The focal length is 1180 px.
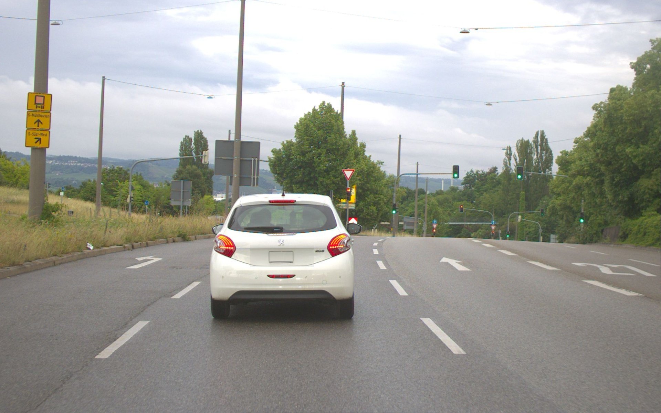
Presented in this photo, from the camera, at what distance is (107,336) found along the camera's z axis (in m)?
12.4

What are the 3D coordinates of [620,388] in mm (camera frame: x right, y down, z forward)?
(2289, 1446, 9246)

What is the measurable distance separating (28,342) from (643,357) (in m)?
5.98

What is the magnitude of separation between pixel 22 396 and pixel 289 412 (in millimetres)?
2079

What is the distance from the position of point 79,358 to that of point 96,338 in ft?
4.18

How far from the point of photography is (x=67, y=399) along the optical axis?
8526 millimetres

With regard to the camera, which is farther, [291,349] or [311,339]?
[311,339]

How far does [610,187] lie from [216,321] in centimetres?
5441

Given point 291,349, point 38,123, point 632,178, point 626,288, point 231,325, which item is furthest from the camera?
point 632,178

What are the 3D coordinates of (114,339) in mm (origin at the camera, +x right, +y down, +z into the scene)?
(-2171, 1389, 11979)

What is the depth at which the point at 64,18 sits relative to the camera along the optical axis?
29.2 metres

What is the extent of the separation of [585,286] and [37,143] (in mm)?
15619

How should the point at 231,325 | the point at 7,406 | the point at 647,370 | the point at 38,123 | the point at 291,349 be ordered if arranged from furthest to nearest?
the point at 38,123, the point at 231,325, the point at 291,349, the point at 647,370, the point at 7,406

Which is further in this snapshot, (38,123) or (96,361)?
(38,123)

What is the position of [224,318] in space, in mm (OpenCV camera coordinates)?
(-1138, 1257, 12895)

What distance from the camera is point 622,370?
10.1 metres

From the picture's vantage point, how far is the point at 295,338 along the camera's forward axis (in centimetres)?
1225

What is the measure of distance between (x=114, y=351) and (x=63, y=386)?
1928 mm

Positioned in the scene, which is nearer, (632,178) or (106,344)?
(106,344)

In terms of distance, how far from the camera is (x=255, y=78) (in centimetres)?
6045

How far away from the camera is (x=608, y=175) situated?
6433 cm

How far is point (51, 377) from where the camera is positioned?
31.5ft

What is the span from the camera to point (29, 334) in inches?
488
